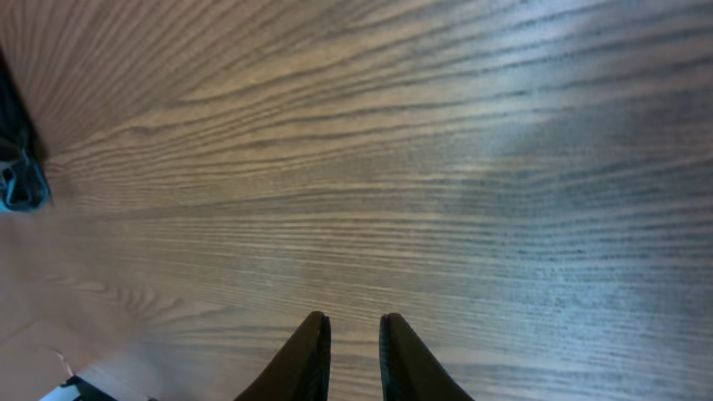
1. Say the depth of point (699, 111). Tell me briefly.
It's about 106 mm away.
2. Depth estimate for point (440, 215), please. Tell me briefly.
Around 164 mm.
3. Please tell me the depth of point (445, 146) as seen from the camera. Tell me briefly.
The camera is 151 mm from point (445, 146).
